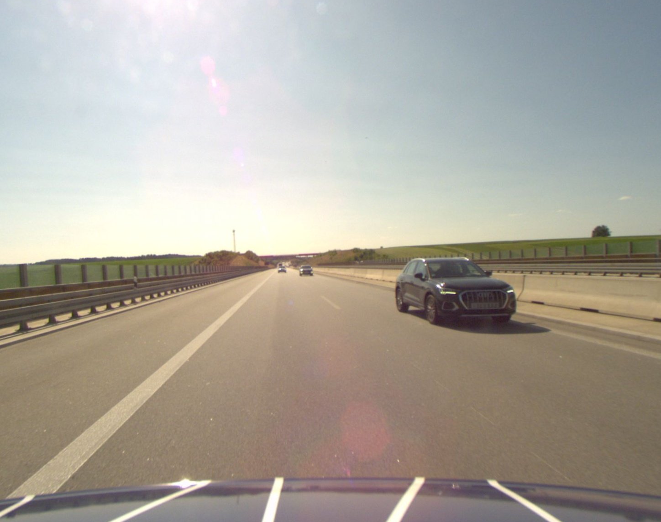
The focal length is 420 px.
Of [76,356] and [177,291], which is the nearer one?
[76,356]

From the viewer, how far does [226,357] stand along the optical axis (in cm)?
737

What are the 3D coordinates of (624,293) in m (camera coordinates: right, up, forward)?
(6.30, -0.73, 9.99)

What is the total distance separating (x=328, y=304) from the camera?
55.4 ft

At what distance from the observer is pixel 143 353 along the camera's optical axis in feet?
25.3

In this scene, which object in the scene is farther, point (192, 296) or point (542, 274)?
point (542, 274)

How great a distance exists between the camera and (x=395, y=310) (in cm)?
1408

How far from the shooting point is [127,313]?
47.8ft

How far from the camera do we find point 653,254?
27.6 meters

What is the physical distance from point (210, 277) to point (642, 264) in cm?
3150

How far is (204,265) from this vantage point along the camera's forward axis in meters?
41.2

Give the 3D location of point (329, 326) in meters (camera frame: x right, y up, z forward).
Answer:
(-0.13, -1.74, 11.02)

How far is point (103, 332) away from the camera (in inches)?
409

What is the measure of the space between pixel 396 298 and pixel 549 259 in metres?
28.4

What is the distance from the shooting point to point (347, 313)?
45.5 feet

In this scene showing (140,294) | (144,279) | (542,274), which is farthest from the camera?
(542,274)

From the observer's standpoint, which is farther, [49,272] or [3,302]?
[49,272]

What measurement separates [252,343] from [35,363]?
162 inches

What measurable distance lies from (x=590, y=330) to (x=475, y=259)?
42.2 meters

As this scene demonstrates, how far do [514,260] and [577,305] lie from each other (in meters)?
32.9

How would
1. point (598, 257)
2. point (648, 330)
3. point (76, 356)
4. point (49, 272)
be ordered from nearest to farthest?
point (76, 356), point (648, 330), point (49, 272), point (598, 257)

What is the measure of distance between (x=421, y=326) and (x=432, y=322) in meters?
0.78

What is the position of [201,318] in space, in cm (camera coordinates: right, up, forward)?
(-424, -186, 1293)
